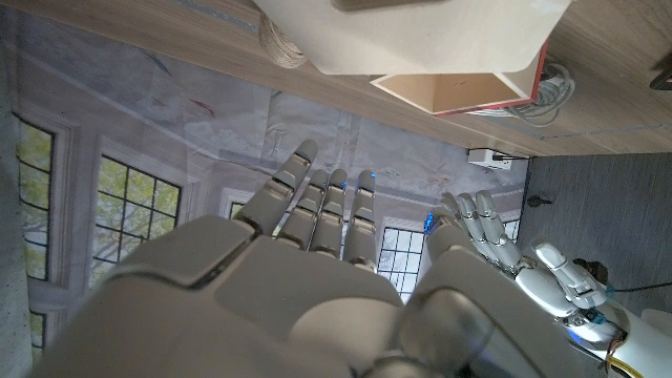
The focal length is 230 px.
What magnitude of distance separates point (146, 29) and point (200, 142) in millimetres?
235

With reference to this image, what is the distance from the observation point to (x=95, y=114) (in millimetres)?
554

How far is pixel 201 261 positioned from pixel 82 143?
77.4 centimetres

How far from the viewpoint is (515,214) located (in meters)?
1.091

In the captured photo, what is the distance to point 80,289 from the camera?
0.598 meters

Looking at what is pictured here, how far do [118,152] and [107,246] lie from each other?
0.737ft

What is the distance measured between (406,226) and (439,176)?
230 mm

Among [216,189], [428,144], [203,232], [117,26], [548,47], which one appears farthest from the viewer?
[428,144]

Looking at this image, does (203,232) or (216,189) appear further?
(216,189)

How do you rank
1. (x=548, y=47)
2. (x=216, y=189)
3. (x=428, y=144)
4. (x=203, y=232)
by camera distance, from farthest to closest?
(x=428, y=144) > (x=216, y=189) > (x=548, y=47) > (x=203, y=232)

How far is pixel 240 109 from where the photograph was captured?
0.645 meters

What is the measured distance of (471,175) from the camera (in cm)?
99.0

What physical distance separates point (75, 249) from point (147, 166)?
0.258 meters

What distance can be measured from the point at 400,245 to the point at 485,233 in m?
0.605

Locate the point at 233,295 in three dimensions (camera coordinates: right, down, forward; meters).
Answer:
(-0.025, 0.021, 0.054)

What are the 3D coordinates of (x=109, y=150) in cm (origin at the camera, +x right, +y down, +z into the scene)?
(-56.5, -10.4, 57.0)

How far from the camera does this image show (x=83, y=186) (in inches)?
22.32

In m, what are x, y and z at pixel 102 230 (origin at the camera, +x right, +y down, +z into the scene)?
(-0.603, 0.079, 0.590)

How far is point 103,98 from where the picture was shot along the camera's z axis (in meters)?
0.554

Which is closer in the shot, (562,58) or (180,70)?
(562,58)

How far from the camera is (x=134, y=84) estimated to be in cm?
56.6

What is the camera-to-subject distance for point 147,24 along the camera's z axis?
436 millimetres

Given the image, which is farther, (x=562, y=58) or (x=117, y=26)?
(x=117, y=26)
